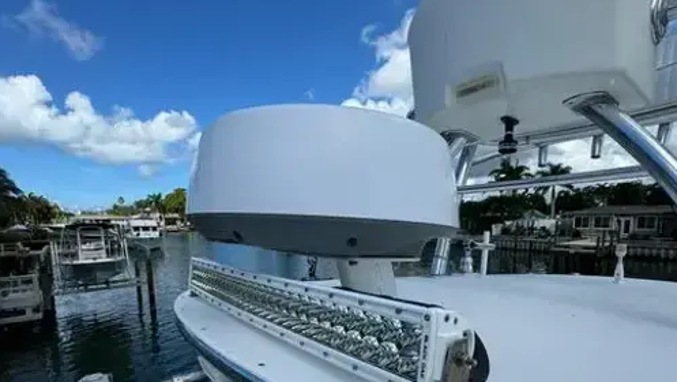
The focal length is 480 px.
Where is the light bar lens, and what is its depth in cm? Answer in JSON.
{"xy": [339, 326], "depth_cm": 95.8}
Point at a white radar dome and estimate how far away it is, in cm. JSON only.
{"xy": [323, 182], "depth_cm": 97.7}
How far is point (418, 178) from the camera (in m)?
1.032
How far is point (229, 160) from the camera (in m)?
1.032
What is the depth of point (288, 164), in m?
0.984
